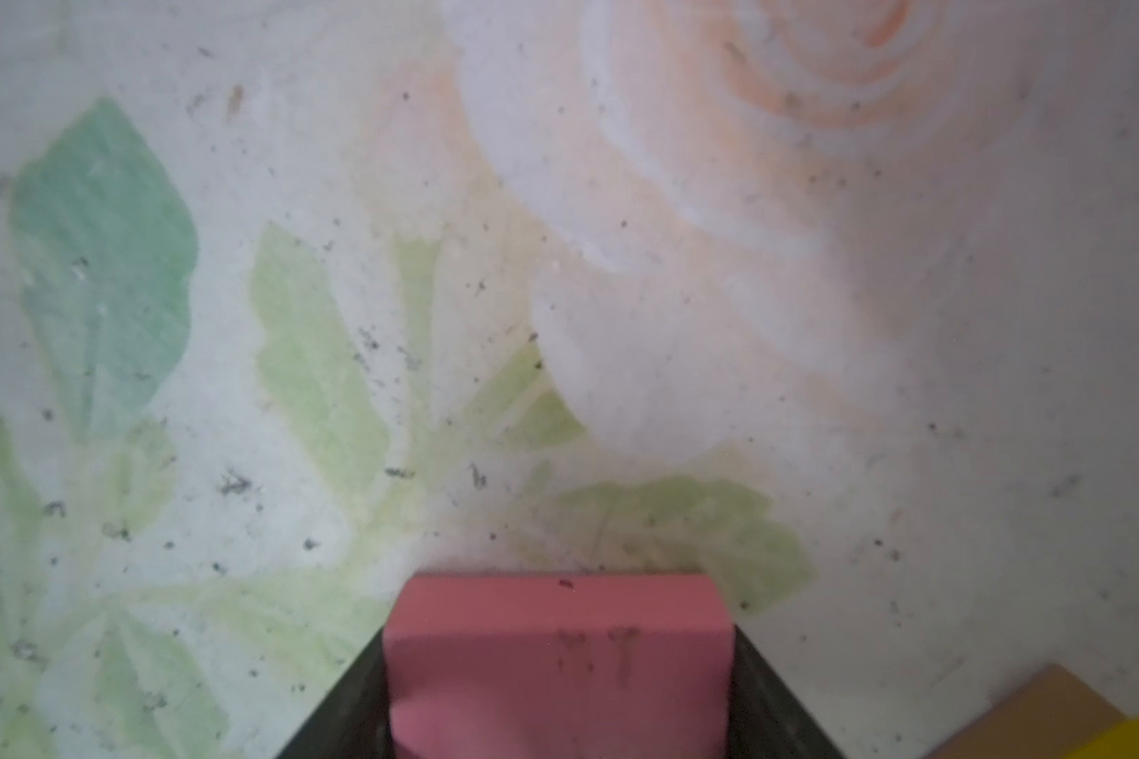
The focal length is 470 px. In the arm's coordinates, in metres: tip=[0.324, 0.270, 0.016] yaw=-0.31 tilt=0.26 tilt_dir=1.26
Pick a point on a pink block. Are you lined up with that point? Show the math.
Pink block: pixel (539, 671)
Where the gripper would land: (556, 652)
Offset right in the picture ≈ -0.003 m
Offset up in the picture ≈ 0.010 m (measured parallel to the ground, though from here the point appears below the landing spot)
Picture right, in the arm's axes = (cos(yaw), sin(yaw)) = (cos(-0.31), sin(-0.31)) = (0.952, -0.305)
Picture up, in the arm's axes = (-sin(yaw), cos(yaw)) = (0.305, 0.952)
Move = offset right × picture right + offset up × picture up = -0.003 × (0.952, -0.305) + 0.010 × (0.305, 0.952) = (0.000, 0.010) m
Target = tip + move = (0.324, 0.270) + (0.000, 0.010) = (0.324, 0.280) m
Length of the move = √(0.000² + 0.010²) = 0.010 m
Lined up (within 0.02 m)? 0.010 < 0.02, so yes
